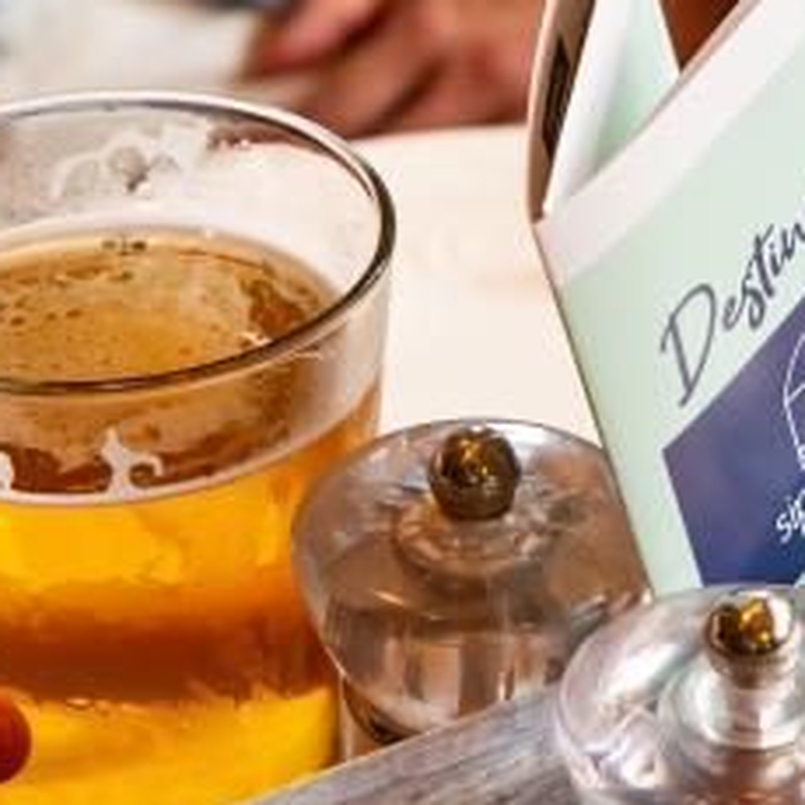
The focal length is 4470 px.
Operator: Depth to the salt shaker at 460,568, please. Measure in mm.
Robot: 749 millimetres from the camera.
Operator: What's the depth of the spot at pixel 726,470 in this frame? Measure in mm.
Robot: Maybe 753 millimetres.
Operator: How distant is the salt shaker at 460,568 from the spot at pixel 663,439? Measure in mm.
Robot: Close to 41 millimetres.
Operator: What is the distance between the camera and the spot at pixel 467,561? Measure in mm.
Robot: Roughly 750 millimetres.
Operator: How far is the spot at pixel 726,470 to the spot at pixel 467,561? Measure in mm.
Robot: They're about 46 millimetres apart.
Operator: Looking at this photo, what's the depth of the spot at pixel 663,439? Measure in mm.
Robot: The spot at pixel 663,439 sits about 742 millimetres away.
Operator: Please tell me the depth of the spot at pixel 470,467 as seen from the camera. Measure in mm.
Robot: Roughly 750 millimetres.
